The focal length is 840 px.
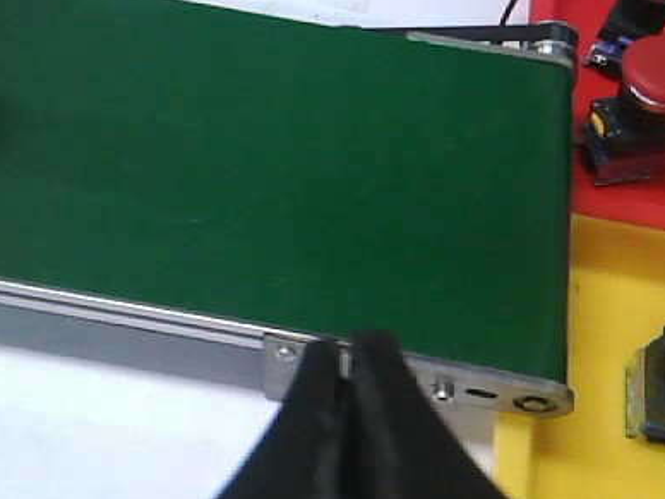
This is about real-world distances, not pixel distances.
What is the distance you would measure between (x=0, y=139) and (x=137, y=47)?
69mm

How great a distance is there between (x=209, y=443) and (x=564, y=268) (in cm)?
16.0

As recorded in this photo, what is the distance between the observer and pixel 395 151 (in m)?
0.345

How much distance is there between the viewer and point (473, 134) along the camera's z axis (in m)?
0.350

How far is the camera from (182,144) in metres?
0.341

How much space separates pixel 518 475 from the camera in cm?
32.9

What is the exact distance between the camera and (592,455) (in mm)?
361

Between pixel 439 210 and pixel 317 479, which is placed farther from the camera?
pixel 439 210

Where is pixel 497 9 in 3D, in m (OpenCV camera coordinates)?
(0.096, -0.139, 0.479)

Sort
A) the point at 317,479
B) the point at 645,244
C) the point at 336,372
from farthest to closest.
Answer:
the point at 645,244
the point at 336,372
the point at 317,479

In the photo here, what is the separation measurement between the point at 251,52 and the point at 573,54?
14.5 cm

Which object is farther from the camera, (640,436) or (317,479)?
(640,436)

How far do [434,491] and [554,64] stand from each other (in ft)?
1.061

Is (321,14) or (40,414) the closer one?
(40,414)

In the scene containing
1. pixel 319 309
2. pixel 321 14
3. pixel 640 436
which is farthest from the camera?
pixel 321 14

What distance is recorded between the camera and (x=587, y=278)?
0.398 metres

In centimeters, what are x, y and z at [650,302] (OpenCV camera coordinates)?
(14.7, 2.4, 39.3)

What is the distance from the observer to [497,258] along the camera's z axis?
325mm

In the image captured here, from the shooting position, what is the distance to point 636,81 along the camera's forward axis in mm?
360

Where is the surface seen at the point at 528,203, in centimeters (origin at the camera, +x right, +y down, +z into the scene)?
(7.8, -1.9, 33.6)

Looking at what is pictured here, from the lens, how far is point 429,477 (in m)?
0.080

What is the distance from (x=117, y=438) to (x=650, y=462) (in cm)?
22.0
